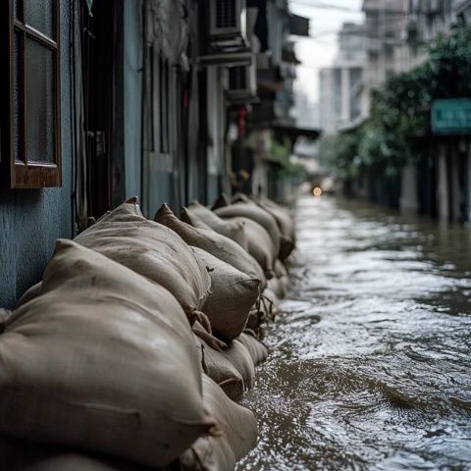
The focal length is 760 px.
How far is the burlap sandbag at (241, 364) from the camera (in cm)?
389.5
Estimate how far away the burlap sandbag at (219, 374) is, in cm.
346.5
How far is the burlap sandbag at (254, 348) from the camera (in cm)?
455.9
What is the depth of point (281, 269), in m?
7.988
